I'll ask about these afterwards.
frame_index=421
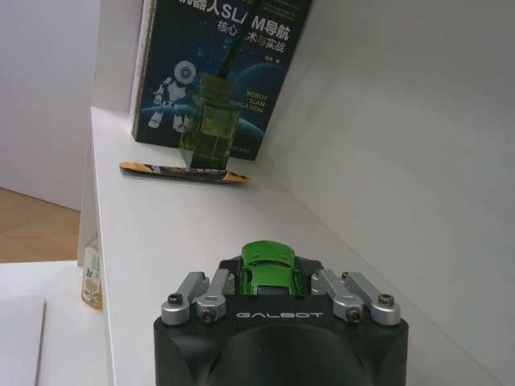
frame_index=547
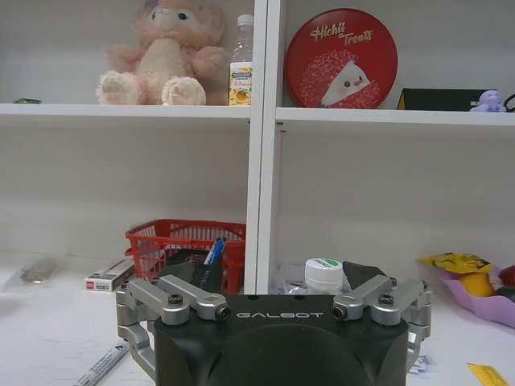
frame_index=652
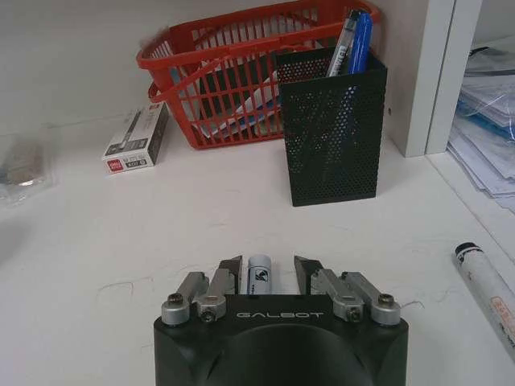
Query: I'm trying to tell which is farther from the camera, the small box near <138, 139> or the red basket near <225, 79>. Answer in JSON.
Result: {"result": "small box"}
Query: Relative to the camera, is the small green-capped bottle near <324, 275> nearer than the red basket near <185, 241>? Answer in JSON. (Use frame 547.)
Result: {"result": true}
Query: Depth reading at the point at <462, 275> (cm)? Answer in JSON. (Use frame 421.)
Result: {"result_cm": 23.9}
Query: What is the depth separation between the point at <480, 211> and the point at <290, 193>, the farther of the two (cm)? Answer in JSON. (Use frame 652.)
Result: {"result_cm": 5.6}
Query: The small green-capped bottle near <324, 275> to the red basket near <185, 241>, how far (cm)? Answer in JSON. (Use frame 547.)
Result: {"result_cm": 35.6}
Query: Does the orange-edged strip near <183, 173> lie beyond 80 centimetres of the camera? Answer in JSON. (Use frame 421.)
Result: {"result": false}
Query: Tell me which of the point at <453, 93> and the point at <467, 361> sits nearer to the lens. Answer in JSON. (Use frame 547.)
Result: {"result": "point at <467, 361>"}
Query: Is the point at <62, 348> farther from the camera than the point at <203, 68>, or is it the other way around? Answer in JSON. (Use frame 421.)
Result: {"result": "point at <62, 348>"}
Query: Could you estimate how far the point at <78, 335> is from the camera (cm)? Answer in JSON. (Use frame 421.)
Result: {"result_cm": 53.0}
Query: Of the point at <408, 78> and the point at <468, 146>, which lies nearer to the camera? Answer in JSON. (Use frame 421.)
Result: {"result": "point at <468, 146>"}
